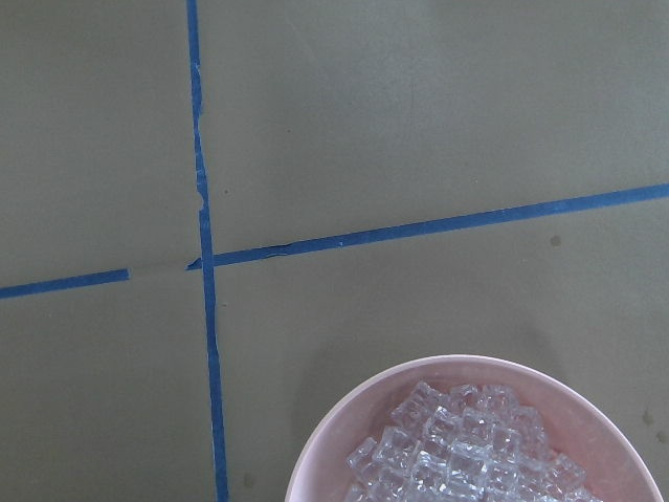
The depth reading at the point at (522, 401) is 30.9 centimetres.
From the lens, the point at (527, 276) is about 36.4 centimetres away.
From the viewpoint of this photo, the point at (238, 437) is 38.0 centimetres away.
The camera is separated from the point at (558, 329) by 35.5 centimetres.
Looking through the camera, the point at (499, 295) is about 36.5 centimetres away.
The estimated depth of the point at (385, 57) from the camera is 41.2 centimetres.
